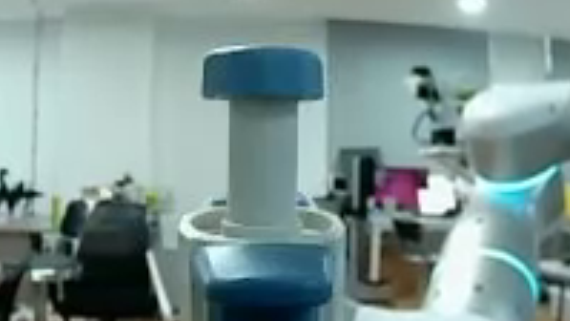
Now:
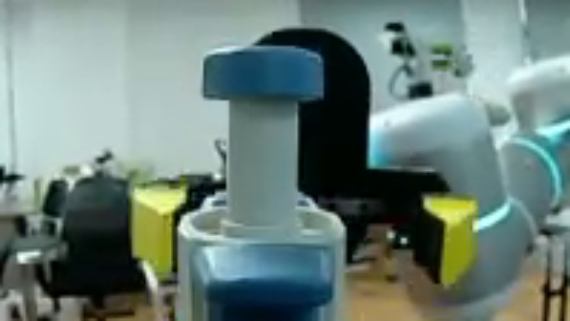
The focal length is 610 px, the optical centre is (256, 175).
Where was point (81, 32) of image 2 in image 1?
[109, 55]
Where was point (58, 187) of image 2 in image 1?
[77, 208]
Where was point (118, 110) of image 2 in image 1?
[141, 135]
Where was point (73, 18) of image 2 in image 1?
[102, 40]
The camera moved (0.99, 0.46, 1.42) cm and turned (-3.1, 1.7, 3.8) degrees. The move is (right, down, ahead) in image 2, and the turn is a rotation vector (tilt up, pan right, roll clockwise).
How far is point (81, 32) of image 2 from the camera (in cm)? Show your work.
In image 1: (109, 55)
Lens distortion: too large to triangulate
Depth by eye ~ 492.8 cm
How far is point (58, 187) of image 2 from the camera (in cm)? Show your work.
In image 1: (77, 208)
Lens distortion: too large to triangulate
Depth by eye ~ 253.5 cm
